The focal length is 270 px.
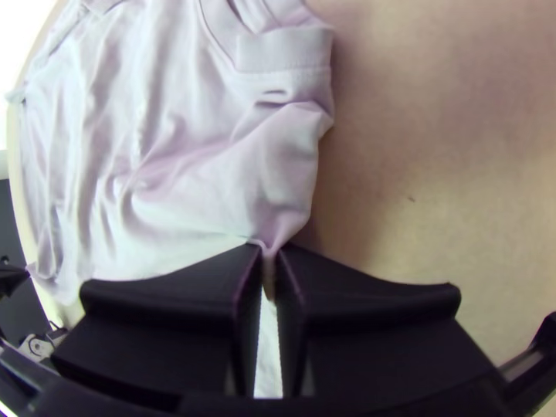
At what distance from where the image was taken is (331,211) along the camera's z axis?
5.19 inches

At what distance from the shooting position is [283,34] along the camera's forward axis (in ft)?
0.319

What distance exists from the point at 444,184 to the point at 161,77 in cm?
17.5

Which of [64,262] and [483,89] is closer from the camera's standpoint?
[483,89]

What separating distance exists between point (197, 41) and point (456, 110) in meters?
0.145

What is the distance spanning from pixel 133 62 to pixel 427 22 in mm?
195

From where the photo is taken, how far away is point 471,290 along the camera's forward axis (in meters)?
0.107

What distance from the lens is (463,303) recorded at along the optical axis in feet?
0.360

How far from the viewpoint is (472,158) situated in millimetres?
98

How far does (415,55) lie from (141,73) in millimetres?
172

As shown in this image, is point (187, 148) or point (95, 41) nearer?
point (187, 148)

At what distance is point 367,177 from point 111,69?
213mm

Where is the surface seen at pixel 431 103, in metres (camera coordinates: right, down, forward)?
(0.071, -0.046, 0.100)

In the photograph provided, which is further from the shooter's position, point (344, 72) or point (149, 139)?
point (149, 139)

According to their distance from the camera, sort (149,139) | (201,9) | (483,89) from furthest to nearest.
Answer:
(149,139) > (201,9) > (483,89)

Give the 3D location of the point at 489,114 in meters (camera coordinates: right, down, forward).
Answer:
(0.100, -0.040, 0.089)

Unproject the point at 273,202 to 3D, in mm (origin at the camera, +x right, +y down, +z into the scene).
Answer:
(-1, -2, 92)

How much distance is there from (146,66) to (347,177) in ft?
0.492

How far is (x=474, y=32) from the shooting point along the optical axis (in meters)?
0.081

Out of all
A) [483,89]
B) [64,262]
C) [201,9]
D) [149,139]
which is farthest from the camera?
[64,262]

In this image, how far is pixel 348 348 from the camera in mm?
38

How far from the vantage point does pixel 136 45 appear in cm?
15.1

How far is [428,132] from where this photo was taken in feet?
0.342
